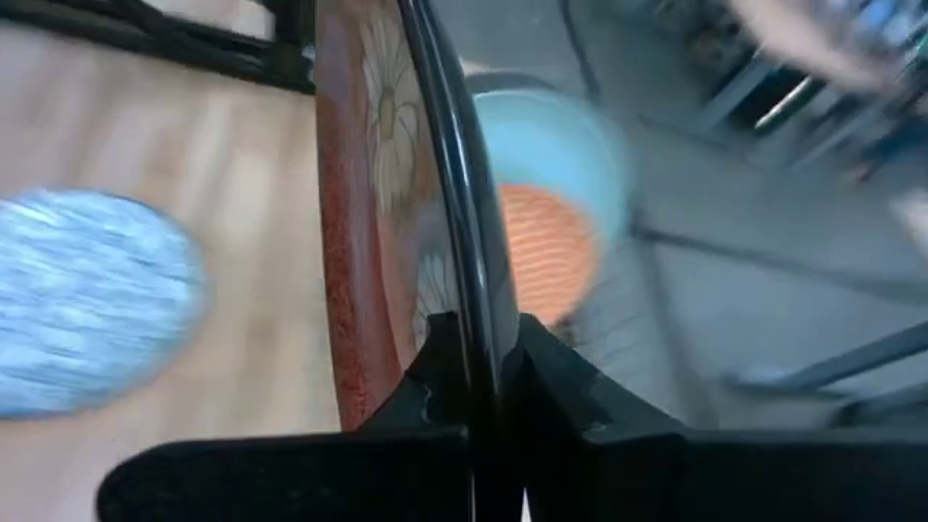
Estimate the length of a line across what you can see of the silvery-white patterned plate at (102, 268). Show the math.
True size ≈ 18.9 cm
Edges: (102, 193), (102, 402)
Size in the image = 402 - 193 = 209 px
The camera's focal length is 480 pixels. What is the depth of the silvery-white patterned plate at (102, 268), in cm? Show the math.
Depth = focal length * true size / size in the image = 480 * 18.9 / 209 = 43.4 cm
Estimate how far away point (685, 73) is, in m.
3.38
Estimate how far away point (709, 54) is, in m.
3.45
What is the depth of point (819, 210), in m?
3.05
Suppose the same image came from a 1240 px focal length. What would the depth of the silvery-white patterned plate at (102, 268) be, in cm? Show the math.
Depth = focal length * true size / size in the image = 1240 * 18.9 / 209 = 112.1 cm
